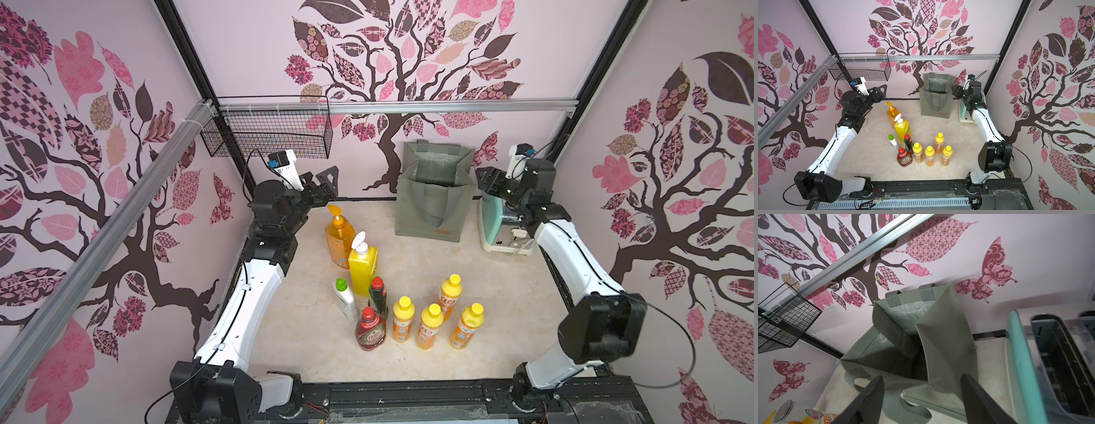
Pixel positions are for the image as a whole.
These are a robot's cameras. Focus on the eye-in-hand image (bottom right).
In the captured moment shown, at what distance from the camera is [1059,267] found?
0.300 meters

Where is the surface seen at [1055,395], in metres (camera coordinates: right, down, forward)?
(0.178, 0.100, 0.157)

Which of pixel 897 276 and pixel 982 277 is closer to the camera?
pixel 982 277

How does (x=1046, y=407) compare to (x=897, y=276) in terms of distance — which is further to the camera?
(x=897, y=276)

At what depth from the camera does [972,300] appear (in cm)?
40.2

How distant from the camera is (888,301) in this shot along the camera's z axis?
0.341 metres

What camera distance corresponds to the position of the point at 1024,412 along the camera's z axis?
0.191 m

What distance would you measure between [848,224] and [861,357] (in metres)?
0.302

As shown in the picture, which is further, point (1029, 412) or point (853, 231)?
point (853, 231)

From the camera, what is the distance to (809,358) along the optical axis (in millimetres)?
681

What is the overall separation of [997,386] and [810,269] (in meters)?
0.669

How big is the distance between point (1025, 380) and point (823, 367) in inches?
38.08

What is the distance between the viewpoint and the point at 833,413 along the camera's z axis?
21.06 inches

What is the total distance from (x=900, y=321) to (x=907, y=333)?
0.073 meters

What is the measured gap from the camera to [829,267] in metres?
0.334

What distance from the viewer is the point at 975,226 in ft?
0.861

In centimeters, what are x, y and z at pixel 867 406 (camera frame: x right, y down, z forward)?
(-3.3, 5.1, 7.0)
